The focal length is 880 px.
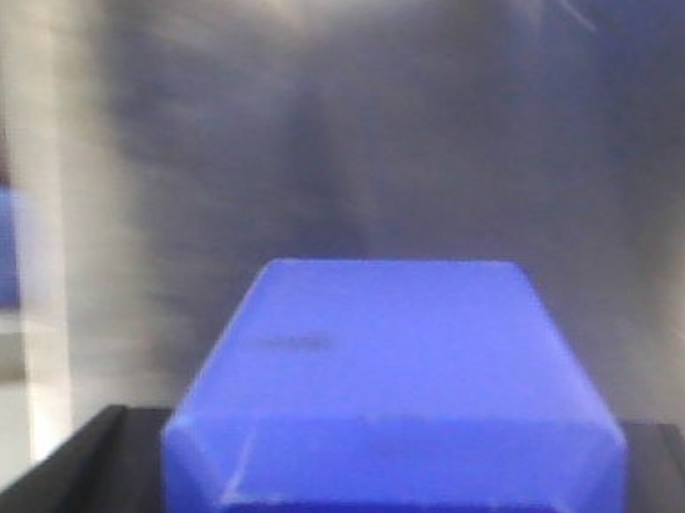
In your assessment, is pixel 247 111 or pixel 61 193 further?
pixel 247 111

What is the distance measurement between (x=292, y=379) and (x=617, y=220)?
29.3 cm

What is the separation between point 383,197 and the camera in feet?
1.18

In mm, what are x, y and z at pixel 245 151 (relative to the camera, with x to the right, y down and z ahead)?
(-40, -44, 369)

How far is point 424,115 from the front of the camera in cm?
39.2

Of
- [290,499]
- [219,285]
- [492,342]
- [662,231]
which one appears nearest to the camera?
[290,499]

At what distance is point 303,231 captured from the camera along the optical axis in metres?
0.34

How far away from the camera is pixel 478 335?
106 millimetres

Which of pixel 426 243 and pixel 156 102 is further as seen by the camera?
pixel 156 102

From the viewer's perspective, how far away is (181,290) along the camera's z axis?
1.057ft

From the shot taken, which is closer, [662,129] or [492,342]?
[492,342]

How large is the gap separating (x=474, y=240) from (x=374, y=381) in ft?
0.85

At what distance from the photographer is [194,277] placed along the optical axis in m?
0.33

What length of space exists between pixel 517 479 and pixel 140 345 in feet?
0.80

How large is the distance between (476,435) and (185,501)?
0.03m

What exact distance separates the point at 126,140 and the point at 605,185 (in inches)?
7.87

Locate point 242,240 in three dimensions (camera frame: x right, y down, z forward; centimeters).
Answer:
(-3.8, -0.6, 33.9)

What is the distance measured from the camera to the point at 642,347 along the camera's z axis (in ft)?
1.05

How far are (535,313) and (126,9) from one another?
34.8 centimetres

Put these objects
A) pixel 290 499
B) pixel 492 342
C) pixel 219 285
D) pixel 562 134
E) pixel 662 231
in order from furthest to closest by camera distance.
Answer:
pixel 562 134
pixel 662 231
pixel 219 285
pixel 492 342
pixel 290 499

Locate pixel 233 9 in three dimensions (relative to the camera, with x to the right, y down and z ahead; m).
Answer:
(-0.050, -0.113, 0.412)

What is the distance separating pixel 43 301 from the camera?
31.6 cm

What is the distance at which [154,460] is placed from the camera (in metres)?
0.10
